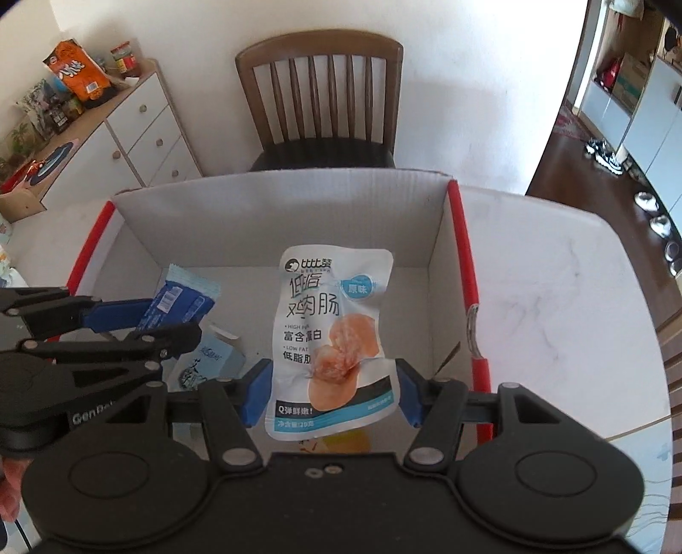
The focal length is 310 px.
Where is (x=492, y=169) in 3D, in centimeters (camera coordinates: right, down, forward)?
(59.5, -46.0, 102.9)

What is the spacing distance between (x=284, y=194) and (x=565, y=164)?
7.082 feet

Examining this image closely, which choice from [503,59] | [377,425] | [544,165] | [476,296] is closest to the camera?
[476,296]

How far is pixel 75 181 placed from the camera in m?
0.513

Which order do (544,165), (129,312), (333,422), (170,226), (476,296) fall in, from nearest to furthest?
(333,422)
(476,296)
(129,312)
(170,226)
(544,165)

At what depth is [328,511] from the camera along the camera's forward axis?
43mm

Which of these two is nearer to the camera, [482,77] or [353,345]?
[353,345]

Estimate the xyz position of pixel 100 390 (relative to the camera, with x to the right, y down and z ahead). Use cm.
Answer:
(-8.1, 3.4, 8.4)

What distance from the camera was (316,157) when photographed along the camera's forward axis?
896 millimetres

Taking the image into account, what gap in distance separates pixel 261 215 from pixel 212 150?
1014mm

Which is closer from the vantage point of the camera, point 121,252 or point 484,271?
point 121,252

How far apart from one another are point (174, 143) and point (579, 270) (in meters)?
1.141

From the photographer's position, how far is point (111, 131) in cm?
60.0

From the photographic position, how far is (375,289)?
6.31 inches

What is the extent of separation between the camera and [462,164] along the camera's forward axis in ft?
3.386

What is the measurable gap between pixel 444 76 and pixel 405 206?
2.705 ft

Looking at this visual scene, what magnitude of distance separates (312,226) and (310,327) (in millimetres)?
116

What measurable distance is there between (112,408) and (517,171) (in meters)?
1.314

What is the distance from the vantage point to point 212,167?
1.117 m

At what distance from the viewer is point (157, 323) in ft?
0.597

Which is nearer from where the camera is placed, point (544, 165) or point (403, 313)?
point (403, 313)

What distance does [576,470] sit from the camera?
4.2cm

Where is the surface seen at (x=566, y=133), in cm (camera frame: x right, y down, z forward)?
(171.6, -117.0, 166.2)
